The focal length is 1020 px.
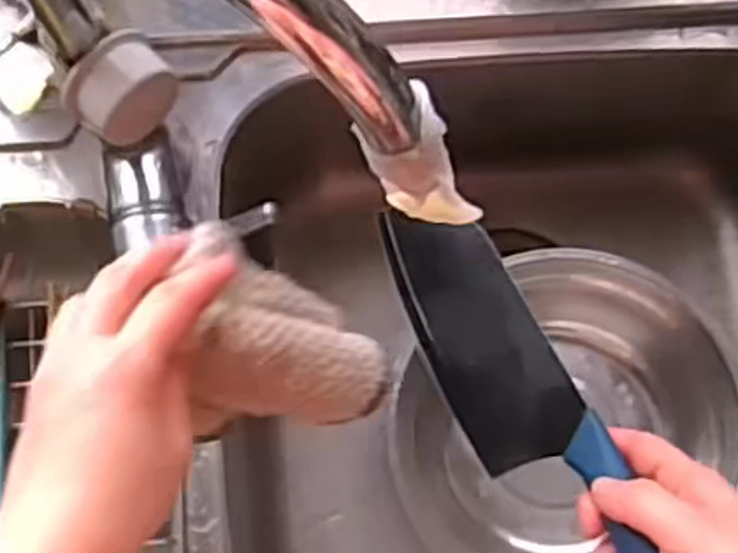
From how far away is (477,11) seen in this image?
2.176 ft

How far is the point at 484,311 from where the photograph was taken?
0.536 meters

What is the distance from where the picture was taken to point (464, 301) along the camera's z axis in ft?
1.792

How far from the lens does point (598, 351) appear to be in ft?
2.561

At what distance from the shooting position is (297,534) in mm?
749

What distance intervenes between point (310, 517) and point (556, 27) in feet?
1.286

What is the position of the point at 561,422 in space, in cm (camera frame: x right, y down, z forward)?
(9.6, 7.2, 49.6)

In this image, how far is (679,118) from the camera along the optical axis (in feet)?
2.524

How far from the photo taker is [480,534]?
71.9 cm

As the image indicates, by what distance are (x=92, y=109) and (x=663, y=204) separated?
48.4 cm

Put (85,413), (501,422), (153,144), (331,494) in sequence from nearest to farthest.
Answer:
1. (85,413)
2. (501,422)
3. (153,144)
4. (331,494)

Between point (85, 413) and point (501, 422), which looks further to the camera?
point (501, 422)

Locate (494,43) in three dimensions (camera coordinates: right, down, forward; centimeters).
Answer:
(8.4, -15.4, 67.6)

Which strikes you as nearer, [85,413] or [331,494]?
[85,413]

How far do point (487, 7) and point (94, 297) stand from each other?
1.162 feet

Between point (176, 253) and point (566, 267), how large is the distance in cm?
39.6

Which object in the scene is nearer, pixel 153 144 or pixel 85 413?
pixel 85 413

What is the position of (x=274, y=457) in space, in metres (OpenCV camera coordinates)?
(-0.069, 0.134, 0.747)

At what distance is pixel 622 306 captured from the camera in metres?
0.761

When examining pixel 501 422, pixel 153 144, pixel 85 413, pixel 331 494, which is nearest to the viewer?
pixel 85 413

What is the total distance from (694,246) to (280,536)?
39.6cm

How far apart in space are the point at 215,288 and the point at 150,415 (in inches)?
2.46

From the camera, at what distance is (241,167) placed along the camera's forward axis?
763mm
